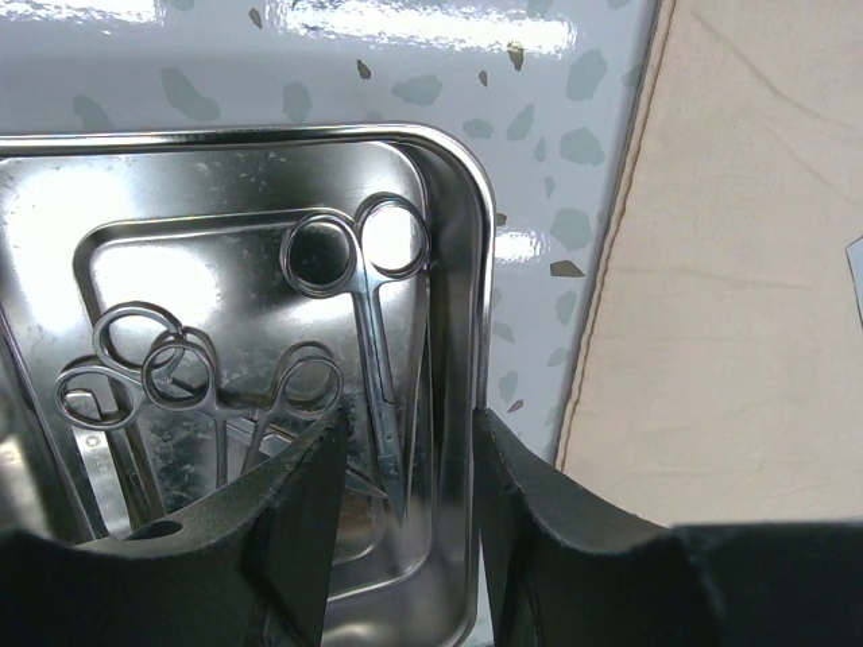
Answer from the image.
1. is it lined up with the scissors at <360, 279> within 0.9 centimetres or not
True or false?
false
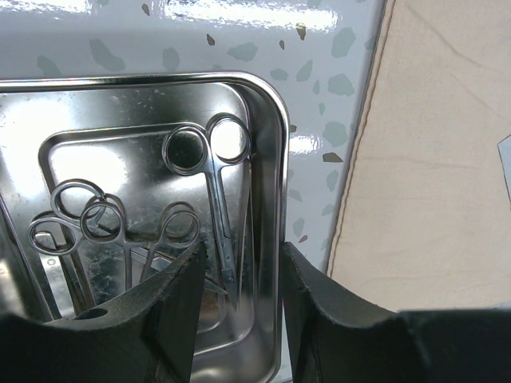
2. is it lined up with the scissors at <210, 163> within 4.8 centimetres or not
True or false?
true
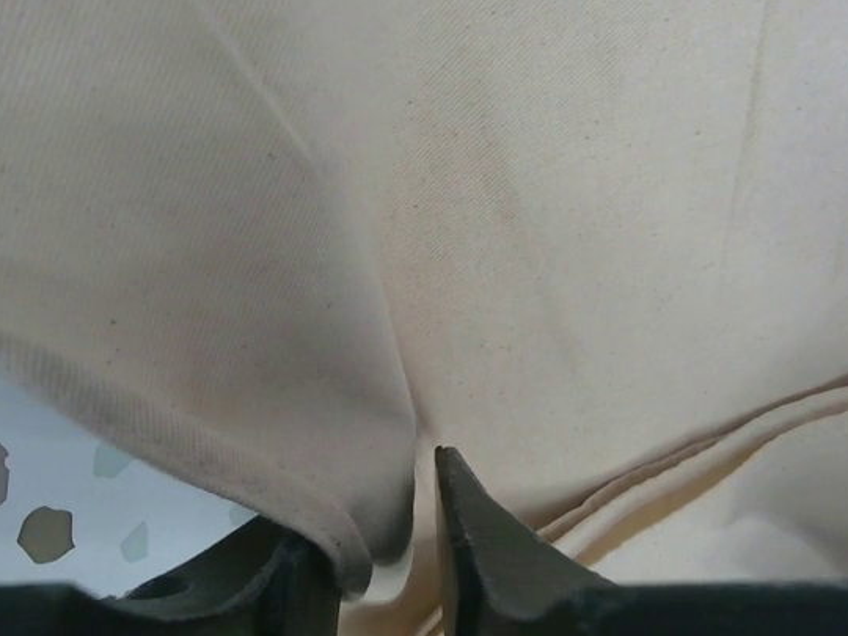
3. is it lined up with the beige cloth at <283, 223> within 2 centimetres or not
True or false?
false
